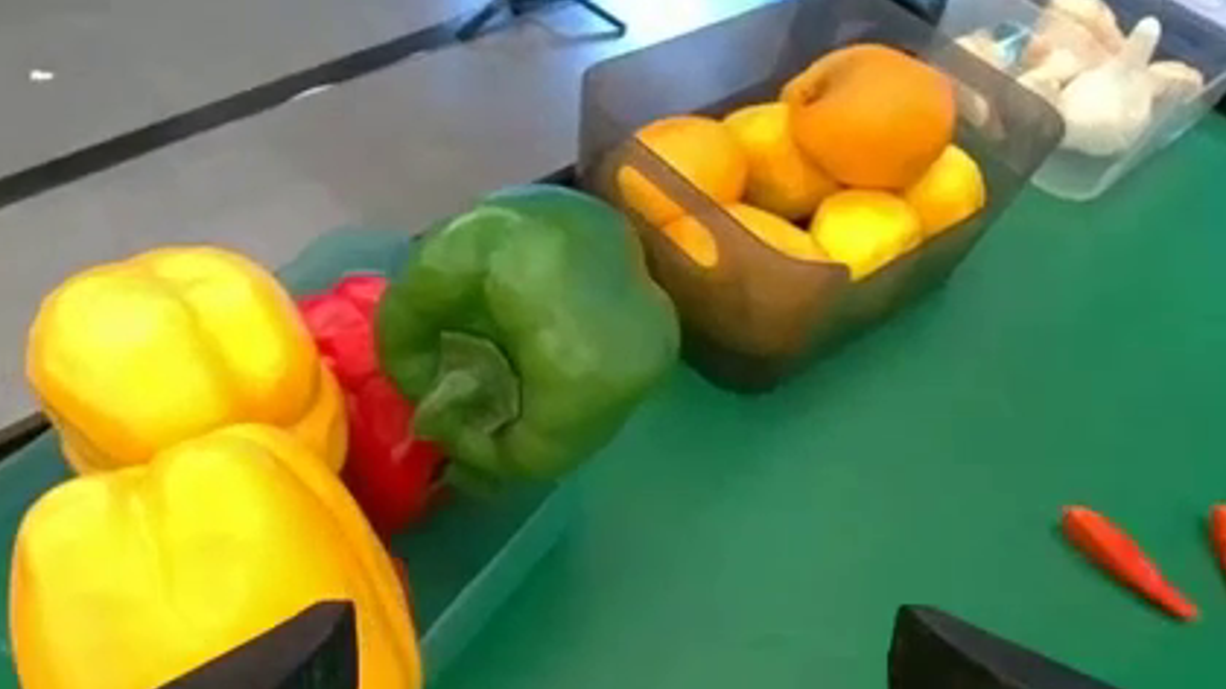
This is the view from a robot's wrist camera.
Operator: If this shot were printed on clear film and looked at from the front, would the green pepper at (526, 331) appear on the left or right of the garlic bulb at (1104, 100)?
A. left
B. right
Robot: A. left
Operator: With col = int(2 * x / width), which index would the garlic bulb get, column 1 or column 0?
A. column 1
B. column 0
Robot: A. column 1
Operator: In a top-to-bottom list of what's in the photo, would the green pepper at (526, 331) be placed after the garlic bulb?
A. yes
B. no
Robot: A. yes
Operator: Turn the image upside down: which of the garlic bulb or the green pepper at (526, 331) would now appear higher?
A. the garlic bulb
B. the green pepper
Robot: B. the green pepper
